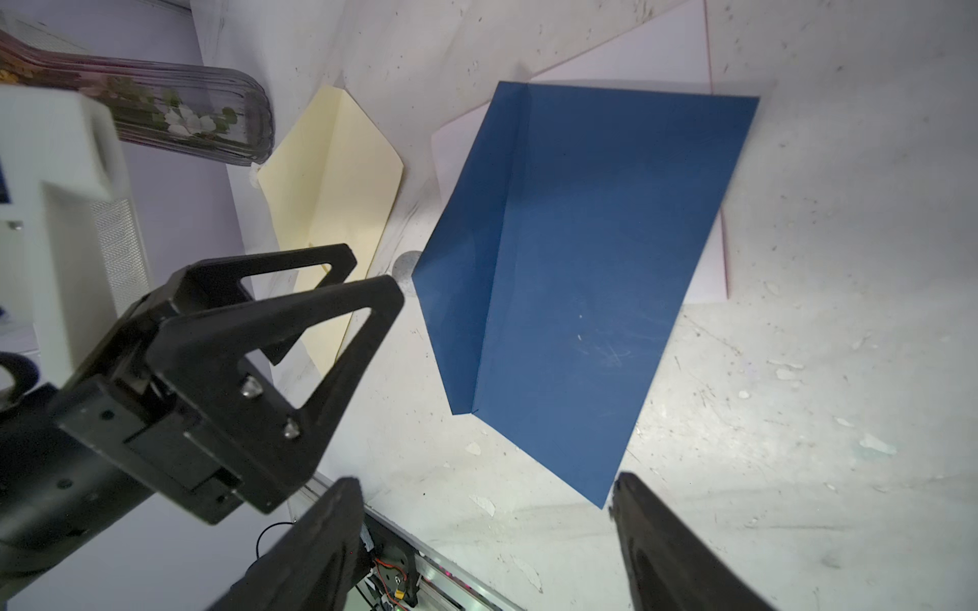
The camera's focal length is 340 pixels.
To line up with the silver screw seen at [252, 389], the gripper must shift left.
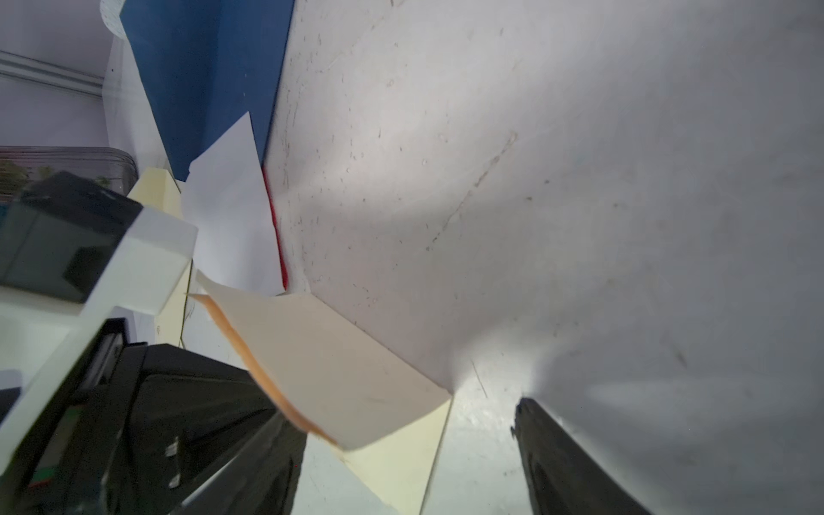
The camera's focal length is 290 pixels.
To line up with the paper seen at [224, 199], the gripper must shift left.
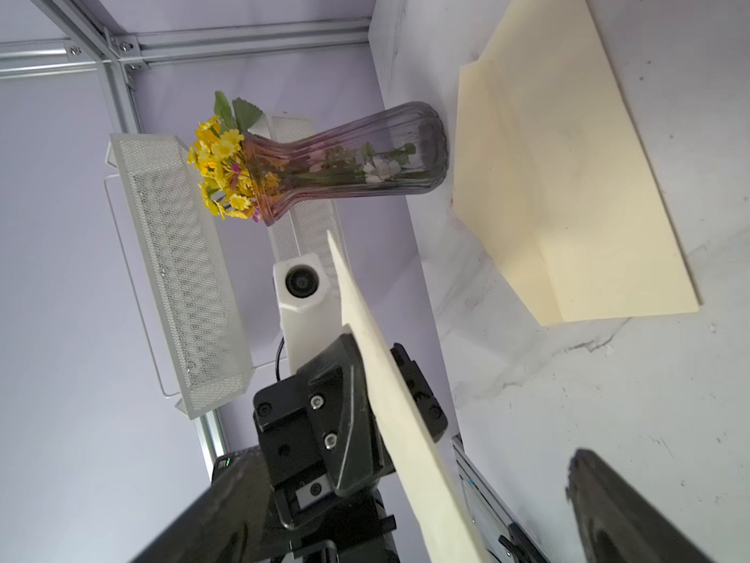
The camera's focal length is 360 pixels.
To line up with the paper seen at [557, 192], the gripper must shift right.
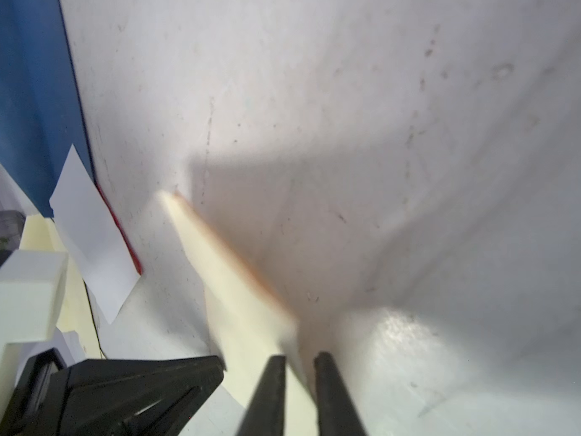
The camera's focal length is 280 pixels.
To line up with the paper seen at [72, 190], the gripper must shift left.
